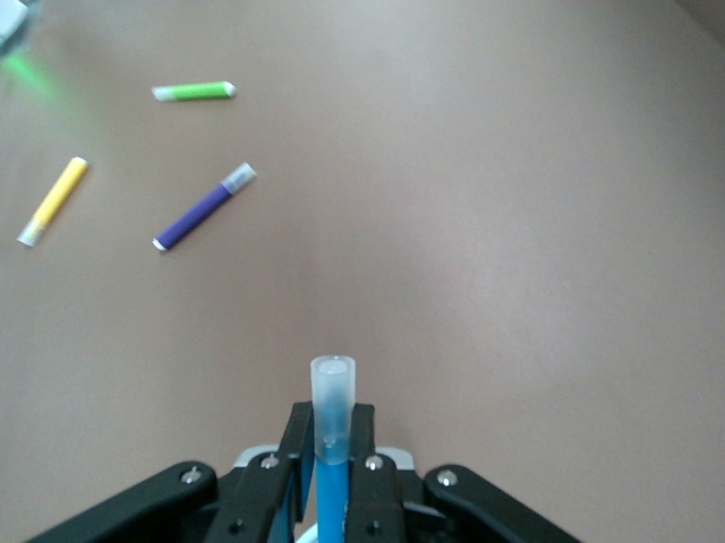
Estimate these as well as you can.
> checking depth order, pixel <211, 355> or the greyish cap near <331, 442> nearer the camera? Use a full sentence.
Looking at pixel <211, 355> and the greyish cap near <331, 442>, what sits nearer the lens is the greyish cap near <331, 442>.
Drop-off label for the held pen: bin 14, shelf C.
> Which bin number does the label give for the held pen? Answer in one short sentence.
The held pen should go in bin 14.
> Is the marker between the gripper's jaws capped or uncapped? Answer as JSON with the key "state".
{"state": "capped"}
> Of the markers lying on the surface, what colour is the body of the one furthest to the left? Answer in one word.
Yellow
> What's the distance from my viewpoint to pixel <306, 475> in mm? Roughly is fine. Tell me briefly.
The distance from the camera to pixel <306, 475> is 139 mm.
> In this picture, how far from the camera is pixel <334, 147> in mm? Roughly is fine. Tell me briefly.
Pixel <334, 147> lies at roughly 453 mm from the camera.
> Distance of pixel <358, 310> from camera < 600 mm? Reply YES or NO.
YES
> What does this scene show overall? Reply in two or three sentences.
A black gripper at the bottom of the view is holding a marker pen. Three more markers lie scattered on a plain brownish surface towards the upper left. Part of another object shows in the top left corner, and much of the surface is empty.
